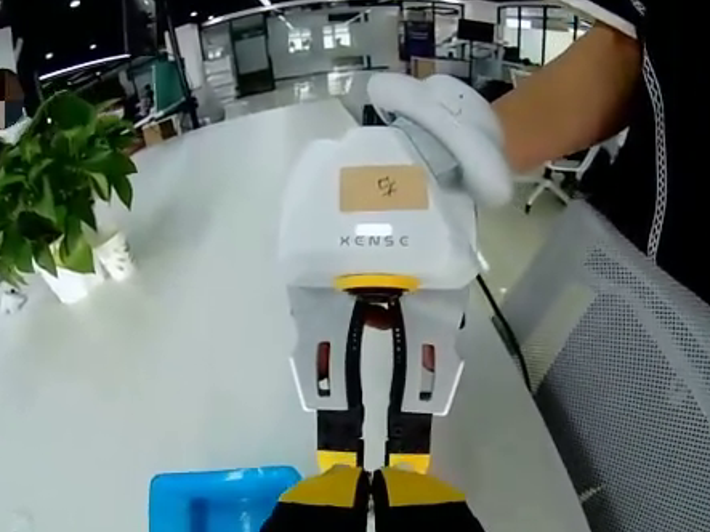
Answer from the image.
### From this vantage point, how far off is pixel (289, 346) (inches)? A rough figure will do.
13 in

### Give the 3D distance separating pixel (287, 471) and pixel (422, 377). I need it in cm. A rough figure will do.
12 cm

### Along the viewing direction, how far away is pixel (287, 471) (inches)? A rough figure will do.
7 in

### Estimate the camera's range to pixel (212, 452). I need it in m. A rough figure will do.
0.25 m

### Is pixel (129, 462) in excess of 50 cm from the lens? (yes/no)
no

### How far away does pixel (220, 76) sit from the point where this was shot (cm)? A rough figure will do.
466 cm

